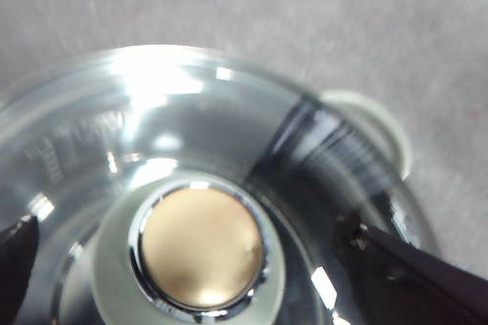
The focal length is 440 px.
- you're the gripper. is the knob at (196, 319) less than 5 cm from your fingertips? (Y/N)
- Y
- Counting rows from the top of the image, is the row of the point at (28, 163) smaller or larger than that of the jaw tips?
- smaller
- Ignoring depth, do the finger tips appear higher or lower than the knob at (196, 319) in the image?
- higher
